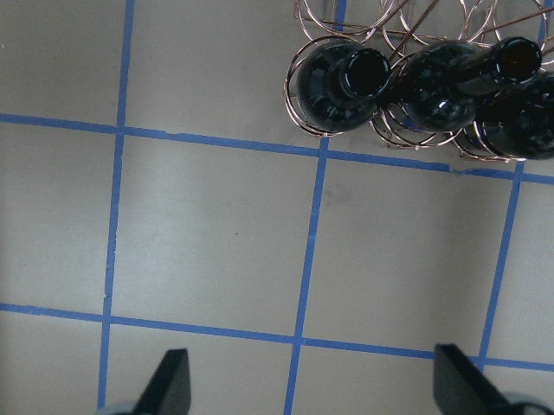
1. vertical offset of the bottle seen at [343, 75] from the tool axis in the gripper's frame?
Up 0.124 meters.
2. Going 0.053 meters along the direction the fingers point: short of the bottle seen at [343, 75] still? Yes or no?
Yes.
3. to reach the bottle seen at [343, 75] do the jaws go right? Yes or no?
Yes.
